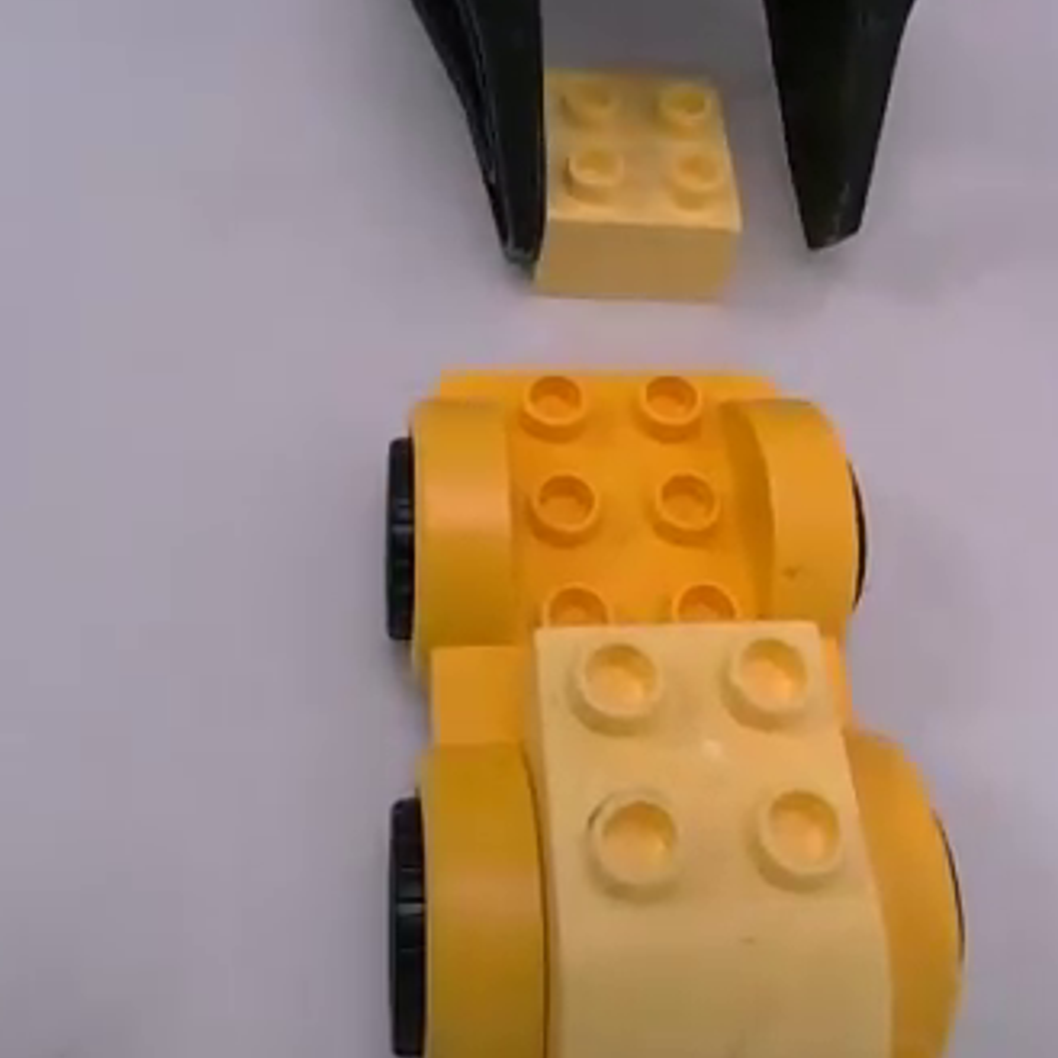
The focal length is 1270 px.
I want to know how far the studded yellow block located at (641, 204) is from the camera. Measure in centimeters. roughly 20 cm
I need the width of the studded yellow block located at (641, 204). Measure in centimeters. roughly 3 cm
